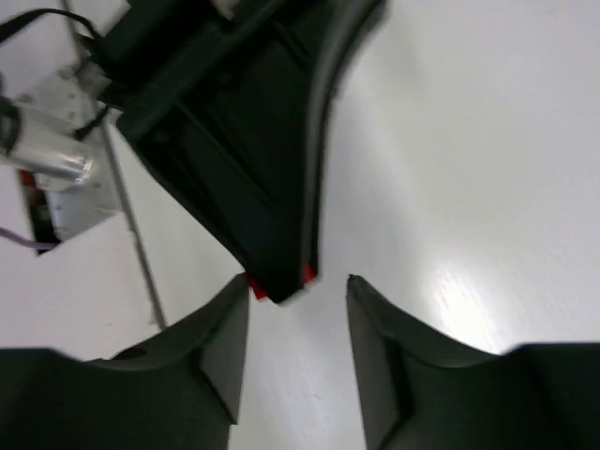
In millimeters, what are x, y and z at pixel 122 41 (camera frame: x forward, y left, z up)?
(106, 53, 54)

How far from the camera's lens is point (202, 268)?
374 millimetres

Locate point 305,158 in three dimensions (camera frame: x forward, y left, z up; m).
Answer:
(0.123, 0.001, 0.024)

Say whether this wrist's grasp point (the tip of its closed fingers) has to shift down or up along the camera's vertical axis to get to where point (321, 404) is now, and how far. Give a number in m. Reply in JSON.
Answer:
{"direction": "down", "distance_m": 0.136}

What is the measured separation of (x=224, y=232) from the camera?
0.131 metres

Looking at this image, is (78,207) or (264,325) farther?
(78,207)

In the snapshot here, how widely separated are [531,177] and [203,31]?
0.950 ft

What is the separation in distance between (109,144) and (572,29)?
1.519 ft

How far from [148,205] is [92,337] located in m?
0.157

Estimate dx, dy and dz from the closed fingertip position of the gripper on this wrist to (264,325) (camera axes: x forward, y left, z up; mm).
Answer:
(202, 37, -70)

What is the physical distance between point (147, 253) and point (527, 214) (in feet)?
1.198

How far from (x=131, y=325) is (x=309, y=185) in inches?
13.39

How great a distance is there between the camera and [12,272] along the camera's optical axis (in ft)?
1.427

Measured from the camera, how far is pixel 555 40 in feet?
0.999

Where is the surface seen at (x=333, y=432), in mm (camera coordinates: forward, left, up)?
(326, -23, -181)

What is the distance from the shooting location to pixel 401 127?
33.2 centimetres

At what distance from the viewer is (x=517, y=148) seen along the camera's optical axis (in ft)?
1.001

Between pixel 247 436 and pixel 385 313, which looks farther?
pixel 247 436

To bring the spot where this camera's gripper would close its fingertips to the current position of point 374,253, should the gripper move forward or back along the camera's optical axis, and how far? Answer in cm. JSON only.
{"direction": "forward", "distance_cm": 18.1}

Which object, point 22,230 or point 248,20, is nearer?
point 248,20

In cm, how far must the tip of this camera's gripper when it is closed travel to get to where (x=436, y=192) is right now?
21.3

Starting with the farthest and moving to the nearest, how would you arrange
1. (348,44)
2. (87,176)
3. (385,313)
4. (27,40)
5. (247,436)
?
(27,40)
(87,176)
(247,436)
(348,44)
(385,313)

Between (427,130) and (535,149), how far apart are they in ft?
0.291

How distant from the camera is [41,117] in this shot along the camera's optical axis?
369mm

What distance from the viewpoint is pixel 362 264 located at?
0.332 metres

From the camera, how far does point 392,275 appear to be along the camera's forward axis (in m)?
0.324

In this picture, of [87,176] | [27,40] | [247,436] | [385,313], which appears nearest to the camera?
[385,313]
